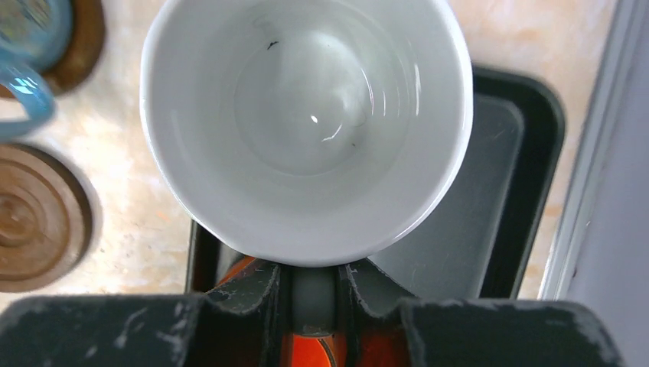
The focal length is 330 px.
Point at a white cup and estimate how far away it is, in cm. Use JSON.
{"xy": [307, 93], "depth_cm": 16.9}
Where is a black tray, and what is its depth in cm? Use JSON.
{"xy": [461, 256], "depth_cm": 26.2}
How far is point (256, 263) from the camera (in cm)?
9.7
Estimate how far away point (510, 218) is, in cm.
25.0
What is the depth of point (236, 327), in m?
0.042
